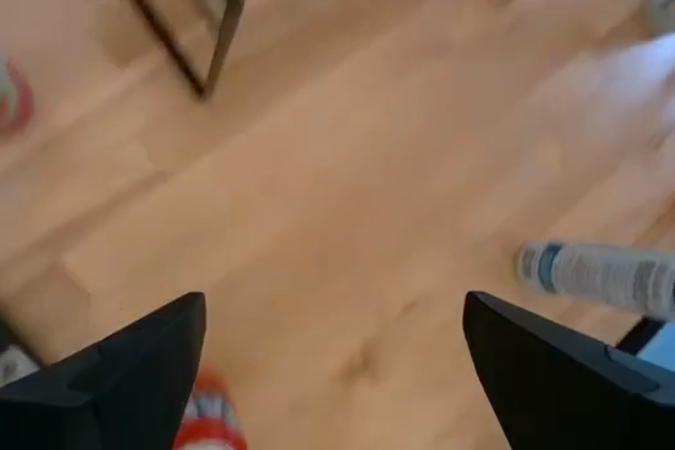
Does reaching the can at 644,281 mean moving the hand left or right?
Right
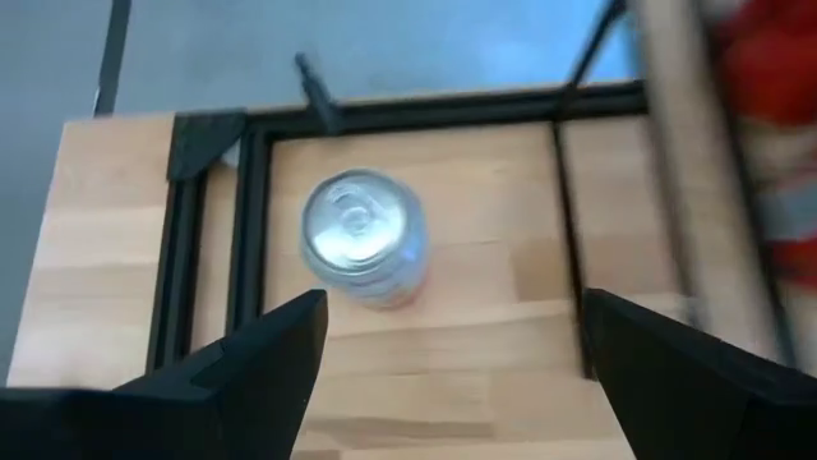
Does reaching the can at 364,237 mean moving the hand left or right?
Left
